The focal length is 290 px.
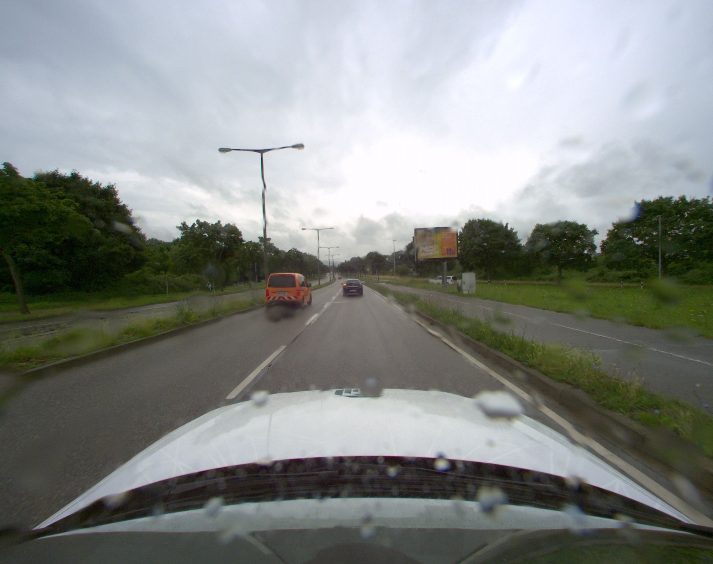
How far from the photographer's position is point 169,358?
18.6 feet

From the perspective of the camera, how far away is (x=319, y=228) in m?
51.3

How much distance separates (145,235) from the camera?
3205 centimetres

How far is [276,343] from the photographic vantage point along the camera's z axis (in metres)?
6.88

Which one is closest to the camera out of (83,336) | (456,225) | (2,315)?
(83,336)

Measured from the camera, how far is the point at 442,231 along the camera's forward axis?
84.1ft

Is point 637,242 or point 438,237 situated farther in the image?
point 637,242

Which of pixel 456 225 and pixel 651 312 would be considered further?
pixel 456 225

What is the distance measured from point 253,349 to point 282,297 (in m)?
6.53

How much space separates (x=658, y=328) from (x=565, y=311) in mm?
2903

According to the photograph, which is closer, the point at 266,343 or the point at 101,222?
the point at 266,343

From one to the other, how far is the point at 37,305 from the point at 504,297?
32.4 meters

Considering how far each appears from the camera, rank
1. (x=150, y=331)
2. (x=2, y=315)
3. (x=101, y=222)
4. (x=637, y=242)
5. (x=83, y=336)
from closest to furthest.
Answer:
(x=83, y=336)
(x=150, y=331)
(x=2, y=315)
(x=101, y=222)
(x=637, y=242)

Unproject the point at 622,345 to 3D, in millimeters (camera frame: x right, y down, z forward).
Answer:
(4824, 1134, 5410)

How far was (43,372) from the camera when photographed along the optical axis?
188 inches

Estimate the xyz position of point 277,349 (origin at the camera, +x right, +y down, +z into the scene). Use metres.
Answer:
(-1.69, 1.39, 6.24)

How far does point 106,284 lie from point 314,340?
33.2 meters

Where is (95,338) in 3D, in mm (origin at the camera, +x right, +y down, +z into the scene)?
(-5461, 1153, 6129)

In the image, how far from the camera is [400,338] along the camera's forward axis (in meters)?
7.24

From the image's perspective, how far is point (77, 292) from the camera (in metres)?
26.5

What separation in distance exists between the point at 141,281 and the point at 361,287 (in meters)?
28.5

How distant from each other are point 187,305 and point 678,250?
52.6m

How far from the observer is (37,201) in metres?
16.0
